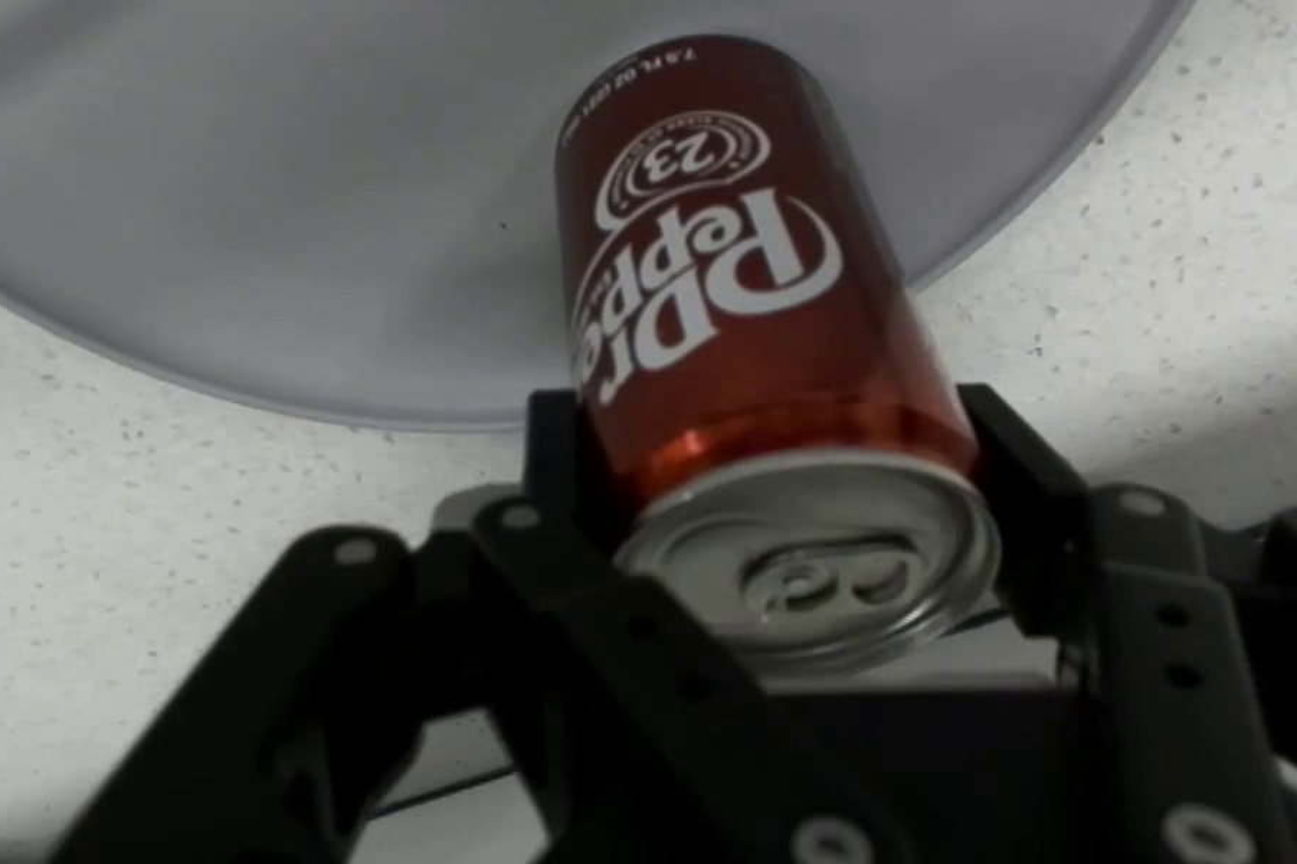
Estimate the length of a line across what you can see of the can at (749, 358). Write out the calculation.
Actual span ≈ 4.8 cm
Endpoints: (582, 399), (917, 319)
Span in pixels = √((917 − 582)² + (399 − 319)²) = 344 px
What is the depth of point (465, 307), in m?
0.242
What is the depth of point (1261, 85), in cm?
21.7
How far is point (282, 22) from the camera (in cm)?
19.5
